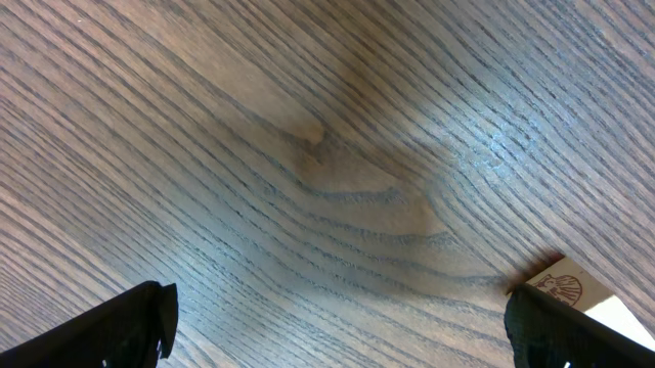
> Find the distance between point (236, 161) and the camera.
0.144m or so.
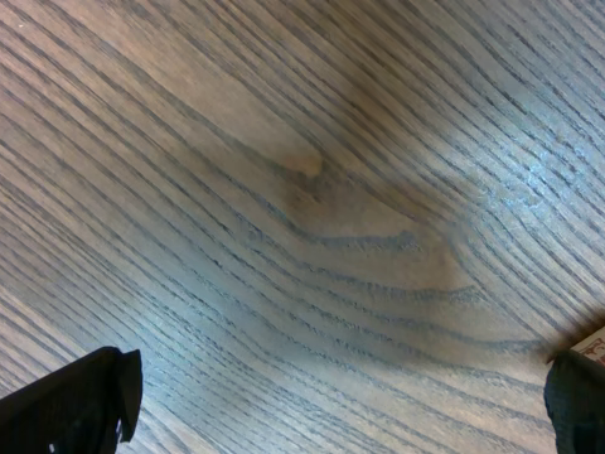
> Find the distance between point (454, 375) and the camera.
0.147m or so.
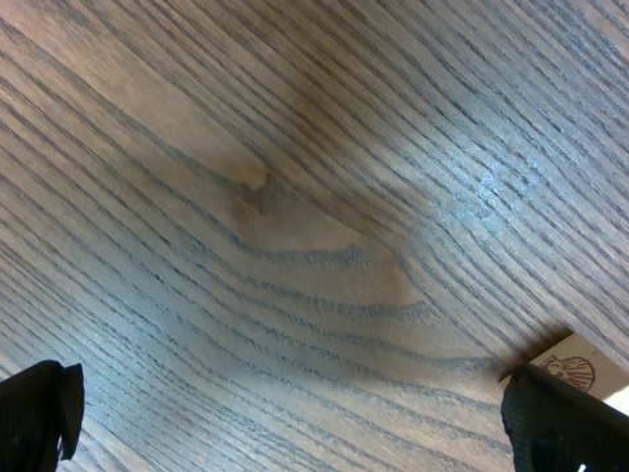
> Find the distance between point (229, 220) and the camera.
0.142m or so.
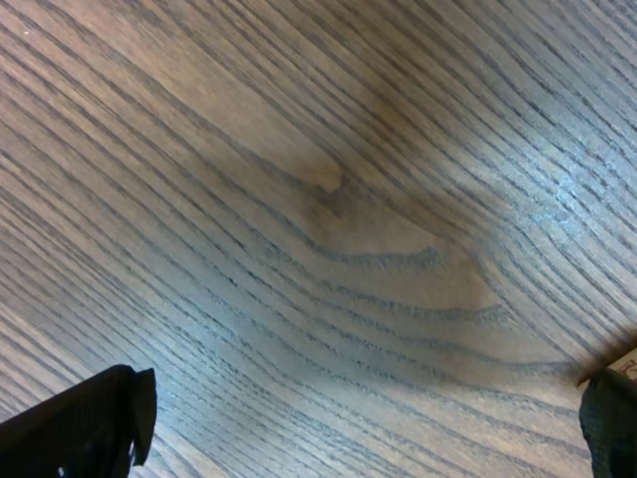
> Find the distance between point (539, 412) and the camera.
0.147m or so.
